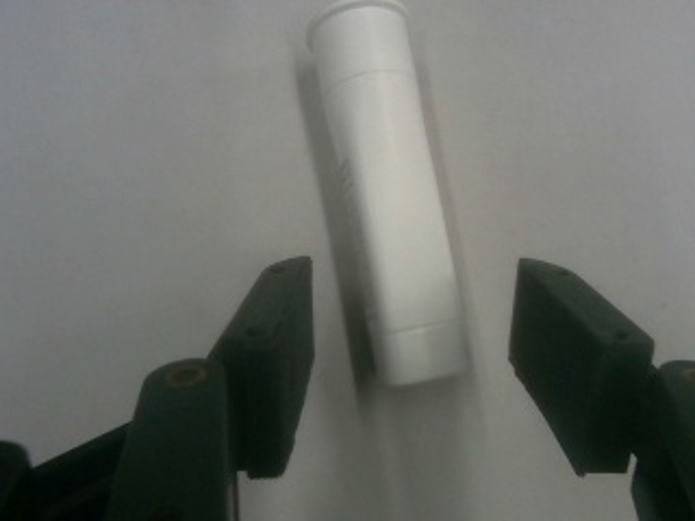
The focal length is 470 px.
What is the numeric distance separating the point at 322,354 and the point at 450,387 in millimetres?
36

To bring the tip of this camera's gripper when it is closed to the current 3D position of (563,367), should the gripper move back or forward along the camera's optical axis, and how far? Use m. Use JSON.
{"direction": "back", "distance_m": 0.038}

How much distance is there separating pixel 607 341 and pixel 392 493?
3.13 inches

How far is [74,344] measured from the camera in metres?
0.118

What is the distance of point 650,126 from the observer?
14.3cm

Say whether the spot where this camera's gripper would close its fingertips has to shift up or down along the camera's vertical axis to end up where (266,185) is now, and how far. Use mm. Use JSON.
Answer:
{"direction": "up", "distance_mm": 27}

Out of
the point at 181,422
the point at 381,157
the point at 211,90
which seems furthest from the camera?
the point at 211,90

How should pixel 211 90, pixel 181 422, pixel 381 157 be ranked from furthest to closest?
pixel 211 90 > pixel 381 157 > pixel 181 422

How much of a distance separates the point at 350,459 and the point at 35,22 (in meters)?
0.140

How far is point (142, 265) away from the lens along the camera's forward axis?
4.79 inches

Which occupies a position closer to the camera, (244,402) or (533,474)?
(244,402)

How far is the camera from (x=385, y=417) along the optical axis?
0.407ft

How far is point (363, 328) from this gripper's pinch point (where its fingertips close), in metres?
0.021

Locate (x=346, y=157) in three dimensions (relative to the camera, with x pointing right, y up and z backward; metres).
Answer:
(0.000, 0.024, -0.111)

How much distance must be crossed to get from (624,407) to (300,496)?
8.4 centimetres

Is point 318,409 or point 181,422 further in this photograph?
point 318,409

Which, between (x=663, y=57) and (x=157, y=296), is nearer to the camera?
(x=157, y=296)

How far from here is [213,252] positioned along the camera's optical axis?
4.89 inches

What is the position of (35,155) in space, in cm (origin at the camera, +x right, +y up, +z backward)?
(-7.8, 2.7, -12.2)

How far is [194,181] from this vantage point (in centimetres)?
12.6

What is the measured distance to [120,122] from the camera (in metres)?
0.125

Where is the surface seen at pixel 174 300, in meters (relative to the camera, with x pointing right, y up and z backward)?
(-0.044, -0.010, -0.122)

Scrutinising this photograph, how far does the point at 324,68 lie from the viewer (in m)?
0.113

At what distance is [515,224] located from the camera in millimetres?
134

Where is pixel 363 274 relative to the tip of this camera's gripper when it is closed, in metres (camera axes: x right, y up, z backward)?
(-0.010, 0.003, -0.001)

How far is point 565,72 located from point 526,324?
9.6 cm

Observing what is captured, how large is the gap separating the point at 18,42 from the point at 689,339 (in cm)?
20.4
